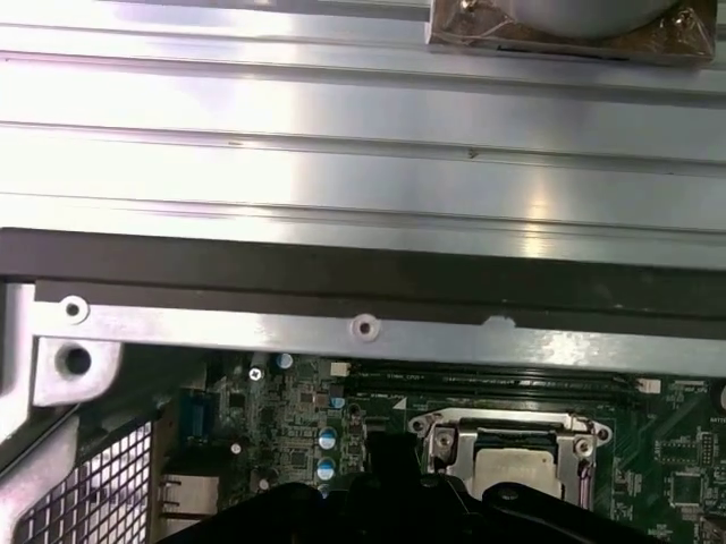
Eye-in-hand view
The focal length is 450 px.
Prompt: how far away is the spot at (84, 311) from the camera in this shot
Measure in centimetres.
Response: I'd estimate 7.6cm.

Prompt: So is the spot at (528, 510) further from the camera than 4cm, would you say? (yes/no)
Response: Yes

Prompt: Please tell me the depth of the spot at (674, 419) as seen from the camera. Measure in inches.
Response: Close to 8.9in.

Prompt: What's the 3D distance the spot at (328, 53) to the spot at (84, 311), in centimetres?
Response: 22.2cm

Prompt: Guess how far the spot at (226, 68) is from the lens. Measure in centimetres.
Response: 25.1cm, roughly.

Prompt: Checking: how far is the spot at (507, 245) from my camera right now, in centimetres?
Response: That's 25.6cm.

